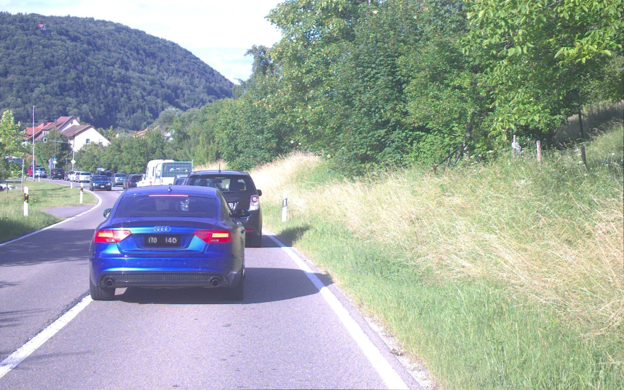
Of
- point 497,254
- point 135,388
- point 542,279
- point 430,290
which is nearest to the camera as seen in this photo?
point 135,388

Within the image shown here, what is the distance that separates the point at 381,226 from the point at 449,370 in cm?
1526

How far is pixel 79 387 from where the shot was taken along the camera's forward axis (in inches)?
316

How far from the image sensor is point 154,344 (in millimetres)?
10069

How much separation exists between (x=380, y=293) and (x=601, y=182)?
6.73 meters

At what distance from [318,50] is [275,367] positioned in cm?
3820

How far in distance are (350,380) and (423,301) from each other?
13.0 feet

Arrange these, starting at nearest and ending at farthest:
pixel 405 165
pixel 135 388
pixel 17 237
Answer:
pixel 135 388 → pixel 17 237 → pixel 405 165

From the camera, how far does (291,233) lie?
27576mm

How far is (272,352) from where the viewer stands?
961 centimetres

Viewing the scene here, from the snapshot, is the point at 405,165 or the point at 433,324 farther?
the point at 405,165

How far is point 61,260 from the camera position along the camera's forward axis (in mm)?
19523

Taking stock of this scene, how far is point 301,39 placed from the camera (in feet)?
158

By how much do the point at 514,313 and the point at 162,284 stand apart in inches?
156

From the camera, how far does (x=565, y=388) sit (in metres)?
7.63

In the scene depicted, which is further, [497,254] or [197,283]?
[497,254]

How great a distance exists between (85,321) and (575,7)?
8.64 meters

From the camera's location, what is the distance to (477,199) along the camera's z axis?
24667 millimetres

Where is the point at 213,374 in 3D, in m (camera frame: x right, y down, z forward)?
(-0.73, 1.39, 8.46)

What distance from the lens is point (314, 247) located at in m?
22.4

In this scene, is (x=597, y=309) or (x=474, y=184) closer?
(x=597, y=309)

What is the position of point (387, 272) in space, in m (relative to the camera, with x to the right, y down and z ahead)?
(1.13, 1.18, 16.31)

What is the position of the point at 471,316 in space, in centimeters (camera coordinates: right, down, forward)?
(145, 112, 1000)
